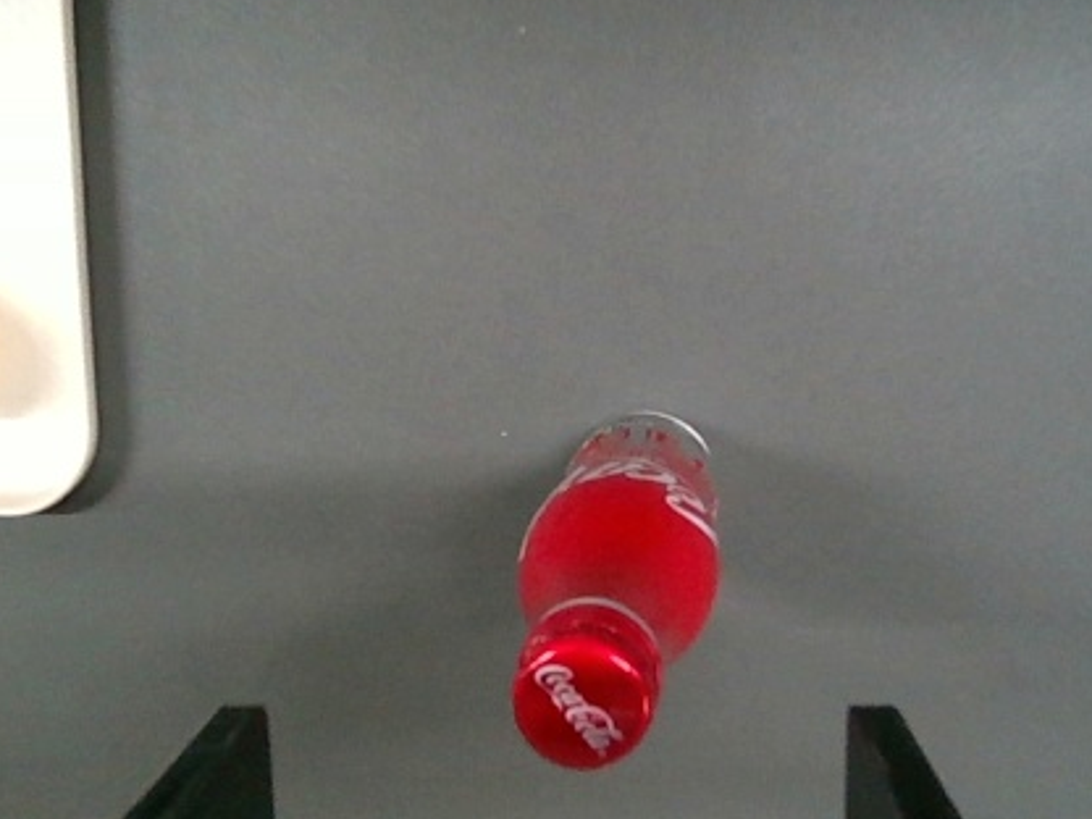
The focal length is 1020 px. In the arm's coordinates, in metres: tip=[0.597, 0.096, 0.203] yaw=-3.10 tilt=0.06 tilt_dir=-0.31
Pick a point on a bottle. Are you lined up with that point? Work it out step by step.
Bottle: pixel (618, 586)
Where the gripper would land: (567, 657)
Offset right in the picture ≈ 0.007 m
Offset up in the picture ≈ 0.002 m
Picture right, in the arm's axes = (cos(yaw), sin(yaw)) = (cos(-3.10), sin(-3.10)) = (-0.999, -0.042)
Picture up, in the arm's axes = (-sin(yaw), cos(yaw)) = (0.042, -0.999)
Move = offset right × picture right + offset up × picture up = 0.007 × (-0.999, -0.042) + 0.002 × (0.042, -0.999) = (-0.007, -0.002) m
Goal = tip + move = (0.597, 0.096) + (-0.007, -0.002) = (0.590, 0.094) m
Distance to move = √((-0.007)² + (-0.002)²) = 0.007 m
Lined up (within 0.02 m)? 0.007 < 0.02, so yes
